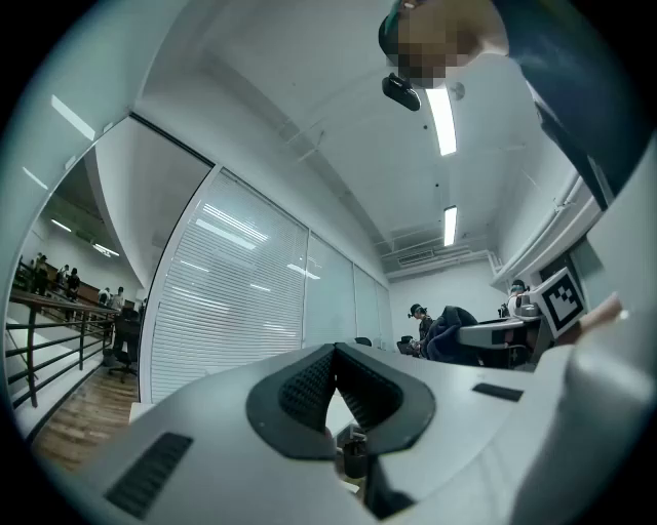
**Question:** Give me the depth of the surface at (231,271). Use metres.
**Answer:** 0.96

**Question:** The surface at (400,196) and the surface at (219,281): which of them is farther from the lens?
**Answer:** surface at (400,196)

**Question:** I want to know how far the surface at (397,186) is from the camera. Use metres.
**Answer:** 2.34

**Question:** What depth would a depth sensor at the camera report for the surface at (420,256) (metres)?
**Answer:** 3.53

